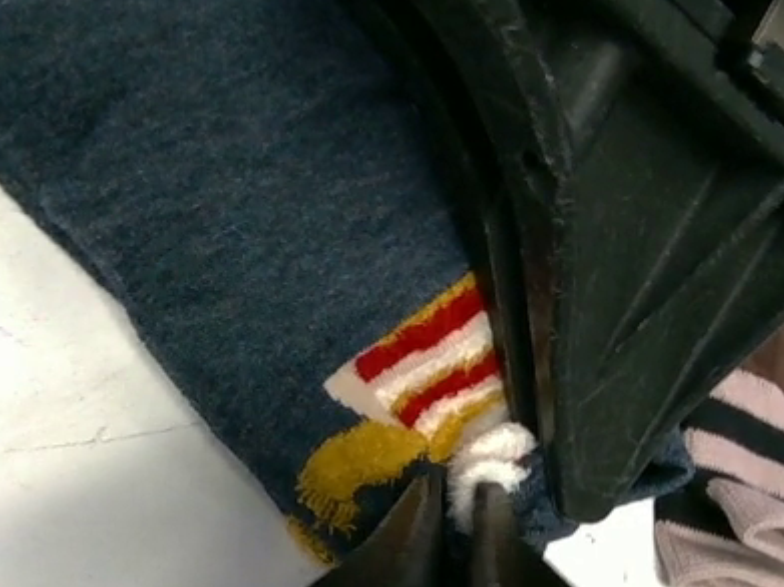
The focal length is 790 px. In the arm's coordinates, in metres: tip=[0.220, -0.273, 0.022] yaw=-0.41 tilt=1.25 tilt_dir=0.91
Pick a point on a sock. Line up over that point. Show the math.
Sock: at (756, 537)
Where the gripper would land: (421, 505)
Gap right in the image ≈ 0.081 m
Gap up in the image ≈ -0.002 m
Image right, in the arm's axes = (cos(yaw), sin(yaw)) = (cos(-0.41), sin(-0.41)) = (0.917, -0.399)
Image up, in the arm's axes = (-sin(yaw), cos(yaw)) = (0.399, 0.917)
Move = gap right · image right + gap up · image up = 0.081 · (0.917, -0.399) + (-0.002) · (0.399, 0.917) = (0.073, -0.034) m
New position = tip + move = (0.220, -0.273) + (0.073, -0.034) = (0.293, -0.307) m
Distance to move = √(0.073² + (-0.034)²) = 0.081 m
Already lined up (within 0.02 m)? 0.081 ≥ 0.02, so no
